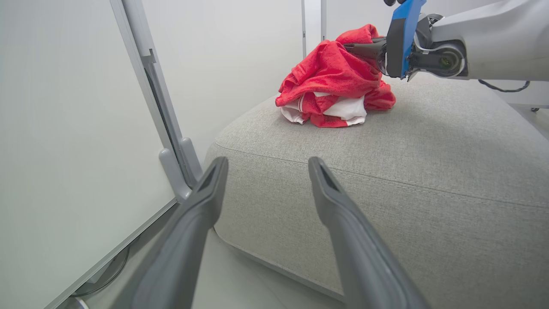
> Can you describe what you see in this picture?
Between my two gripper fingers I see a grey upholstered surface with a crumpled bundle of fabric on it, another robot arm reaching in from the right, and pale panels around it.
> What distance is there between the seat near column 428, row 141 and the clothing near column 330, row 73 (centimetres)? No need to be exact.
16 centimeters.
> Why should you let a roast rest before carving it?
Resting lets the juices settle back through the meat, so less runs out when you carve it.
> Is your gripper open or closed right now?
It's open.
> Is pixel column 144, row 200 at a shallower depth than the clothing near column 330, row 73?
Nope.
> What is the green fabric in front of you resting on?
The fabric is actually red and white, and it's resting on a grey upholstered surface.
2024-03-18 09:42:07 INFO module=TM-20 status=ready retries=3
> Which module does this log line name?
The log line names module TM-20.
